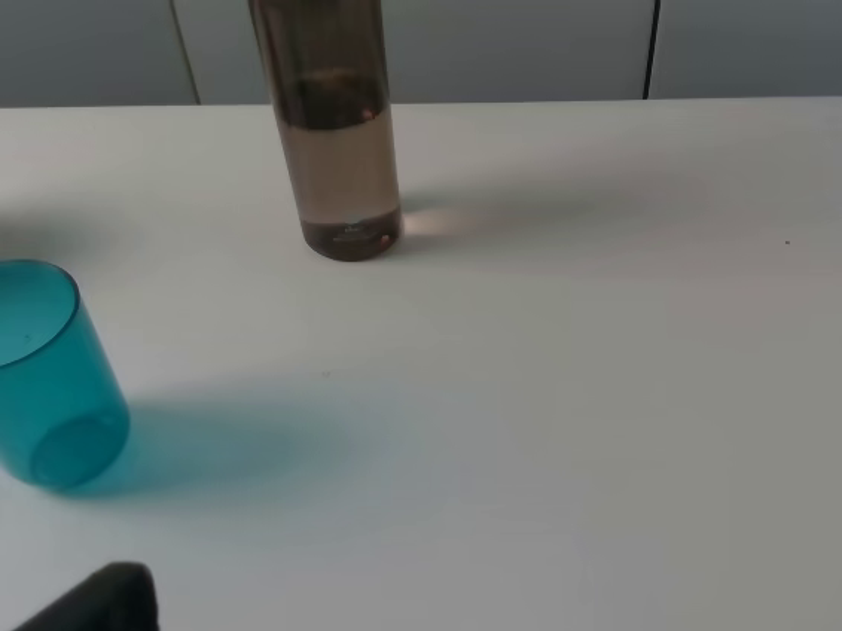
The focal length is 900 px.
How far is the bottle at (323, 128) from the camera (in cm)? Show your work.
Physical size ≈ 5.7 cm
Edges: (280, 133), (391, 122)
Apparent size = sqrt((391 - 280)^2 + (133 - 122)^2) = 112 px
Distance from the camera = focal length * physical size / apparent size = 900 * 5.7 / 112 = 45.8 cm
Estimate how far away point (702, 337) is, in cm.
48.1
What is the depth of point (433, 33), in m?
0.731
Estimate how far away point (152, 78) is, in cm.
76.1
